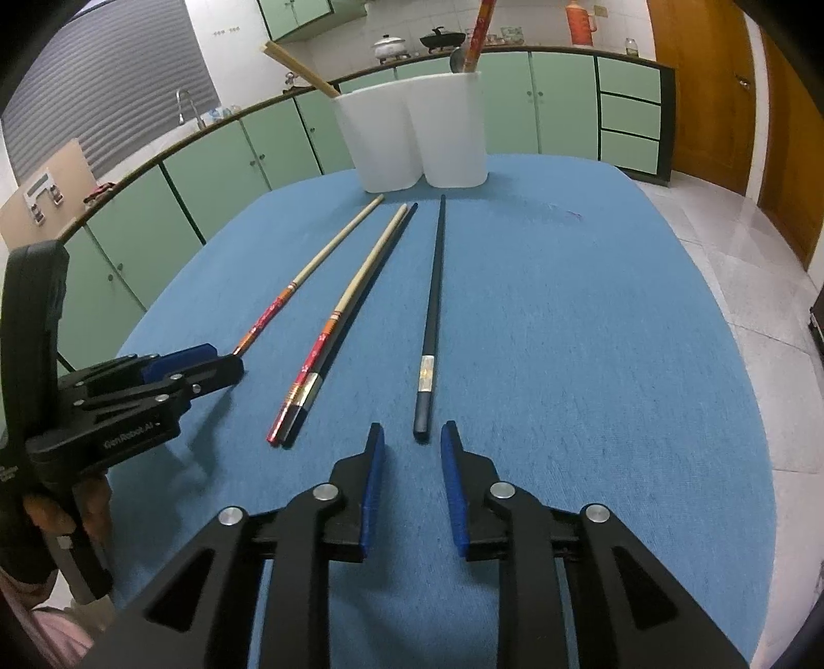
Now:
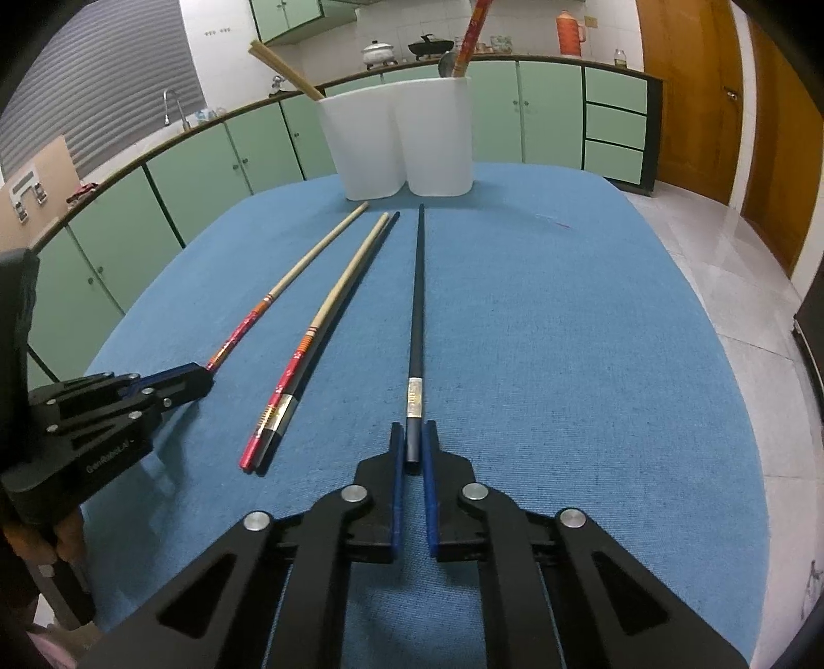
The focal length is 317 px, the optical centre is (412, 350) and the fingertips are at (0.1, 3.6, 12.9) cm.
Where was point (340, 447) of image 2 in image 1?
[362, 421]
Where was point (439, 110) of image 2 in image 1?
[451, 105]
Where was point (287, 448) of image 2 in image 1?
[313, 422]
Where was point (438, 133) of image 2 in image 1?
[451, 127]
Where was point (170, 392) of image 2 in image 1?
[199, 379]
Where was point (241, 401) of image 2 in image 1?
[268, 383]
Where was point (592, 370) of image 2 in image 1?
[602, 353]
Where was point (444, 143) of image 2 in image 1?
[458, 136]
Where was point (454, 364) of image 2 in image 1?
[469, 345]
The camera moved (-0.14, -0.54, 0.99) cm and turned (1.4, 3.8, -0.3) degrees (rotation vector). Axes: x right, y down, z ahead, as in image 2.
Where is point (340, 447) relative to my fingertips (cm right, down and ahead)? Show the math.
Same point in image 1: (362, 421)
Lens distortion: too large to triangulate
Estimated depth ≈ 12.8 cm
Right of the camera ≈ -3.0 cm
Down from the camera ≈ 4.2 cm
From the fingertips = (right, down, depth) − fingertips = (-3.0, 4.2, 12.8) − (0.1, 3.6, 12.9) = (-3.1, 0.6, -0.1) cm
Would closing now pinch that exact spot? maybe
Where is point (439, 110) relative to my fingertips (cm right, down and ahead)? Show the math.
Same point in image 1: (451, 105)
Lens distortion: too large to triangulate
Estimated depth ≈ 21.6 cm
Right of the camera ≈ 2.3 cm
Down from the camera ≈ -20.8 cm
From the fingertips = (right, down, depth) − fingertips = (2.3, -20.8, 21.6) − (0.1, 3.6, 12.9) = (2.2, -24.4, 8.7) cm
Would closing now pinch that exact spot? no
